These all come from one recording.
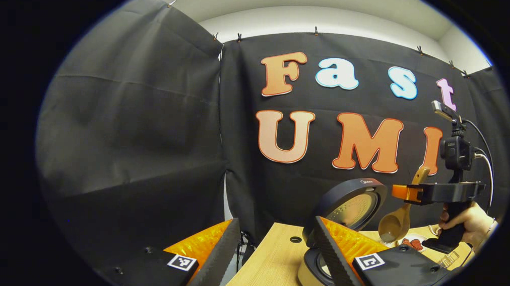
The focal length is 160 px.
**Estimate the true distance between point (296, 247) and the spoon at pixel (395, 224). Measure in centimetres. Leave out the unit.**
49.3

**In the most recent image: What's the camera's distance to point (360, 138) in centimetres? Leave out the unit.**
64.5

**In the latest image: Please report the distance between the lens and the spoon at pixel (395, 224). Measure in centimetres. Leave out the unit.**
18.5

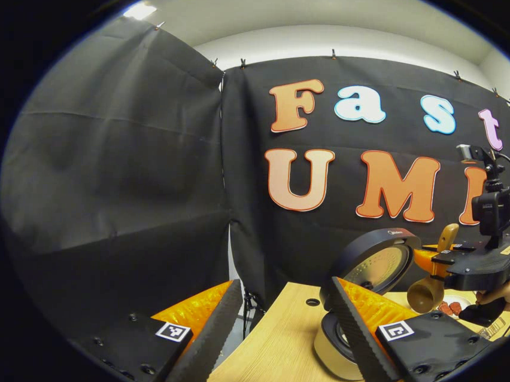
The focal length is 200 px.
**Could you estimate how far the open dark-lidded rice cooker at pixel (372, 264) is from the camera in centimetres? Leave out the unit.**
29.8

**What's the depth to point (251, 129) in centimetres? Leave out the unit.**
94.8

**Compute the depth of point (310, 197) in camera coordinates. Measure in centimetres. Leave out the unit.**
79.5

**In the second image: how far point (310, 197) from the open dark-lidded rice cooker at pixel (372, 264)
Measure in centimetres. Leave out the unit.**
51.5

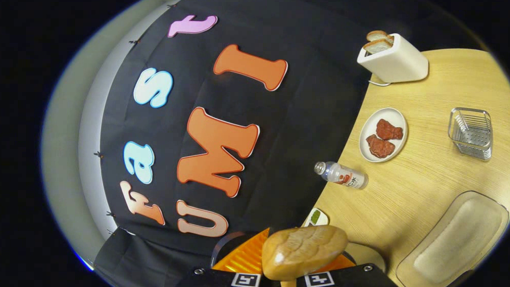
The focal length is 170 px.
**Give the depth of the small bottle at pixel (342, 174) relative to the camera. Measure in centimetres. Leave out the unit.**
40.7

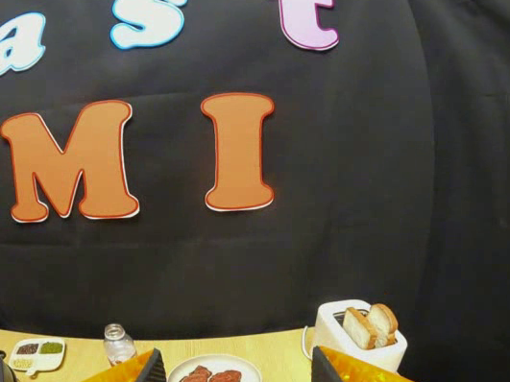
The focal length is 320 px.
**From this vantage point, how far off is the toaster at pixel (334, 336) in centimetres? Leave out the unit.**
46.3

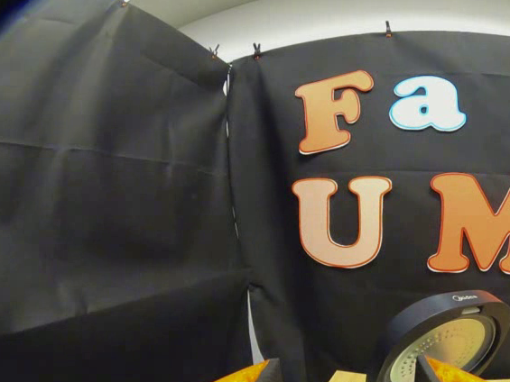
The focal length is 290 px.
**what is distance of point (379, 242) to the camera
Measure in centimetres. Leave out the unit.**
74.4

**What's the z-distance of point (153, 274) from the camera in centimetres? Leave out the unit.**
70.0

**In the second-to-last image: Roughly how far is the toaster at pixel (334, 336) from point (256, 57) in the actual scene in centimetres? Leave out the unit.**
69.4

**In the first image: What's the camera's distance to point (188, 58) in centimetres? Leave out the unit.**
69.8

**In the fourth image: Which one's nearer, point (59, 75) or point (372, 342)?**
point (372, 342)

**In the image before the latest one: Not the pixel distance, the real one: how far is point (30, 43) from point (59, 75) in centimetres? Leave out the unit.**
17.6

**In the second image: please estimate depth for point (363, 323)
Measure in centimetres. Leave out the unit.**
6.5

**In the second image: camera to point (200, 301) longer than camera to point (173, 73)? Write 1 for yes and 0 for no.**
0

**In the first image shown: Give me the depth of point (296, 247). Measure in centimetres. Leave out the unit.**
53.9

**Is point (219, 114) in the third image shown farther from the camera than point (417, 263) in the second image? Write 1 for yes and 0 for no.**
1

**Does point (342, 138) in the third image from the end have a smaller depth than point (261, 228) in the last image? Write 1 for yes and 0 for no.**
1

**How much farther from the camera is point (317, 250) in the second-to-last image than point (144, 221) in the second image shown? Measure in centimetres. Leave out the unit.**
20.0

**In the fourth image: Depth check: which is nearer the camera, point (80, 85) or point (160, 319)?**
point (80, 85)

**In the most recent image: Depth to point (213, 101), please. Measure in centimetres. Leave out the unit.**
107.0

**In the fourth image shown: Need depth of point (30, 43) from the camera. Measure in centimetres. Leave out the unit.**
55.1

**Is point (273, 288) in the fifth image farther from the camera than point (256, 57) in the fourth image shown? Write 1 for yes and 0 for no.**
1

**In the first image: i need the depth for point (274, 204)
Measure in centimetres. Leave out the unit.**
89.4

